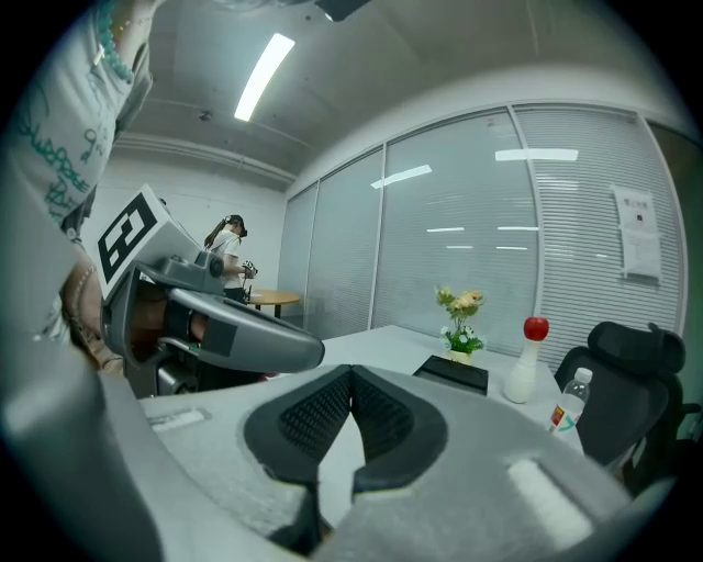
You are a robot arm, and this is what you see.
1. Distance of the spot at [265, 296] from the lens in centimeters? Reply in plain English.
It's roughly 182 cm from the lens.
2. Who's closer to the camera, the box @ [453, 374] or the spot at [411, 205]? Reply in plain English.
The box @ [453, 374] is nearer the lens.
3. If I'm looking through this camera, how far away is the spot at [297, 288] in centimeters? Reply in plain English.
Estimated at 242 cm.
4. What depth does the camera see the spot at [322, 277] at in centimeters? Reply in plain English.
Looks like 197 cm.
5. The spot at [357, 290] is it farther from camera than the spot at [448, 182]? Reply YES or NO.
YES
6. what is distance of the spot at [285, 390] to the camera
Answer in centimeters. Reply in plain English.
That's 6 cm.
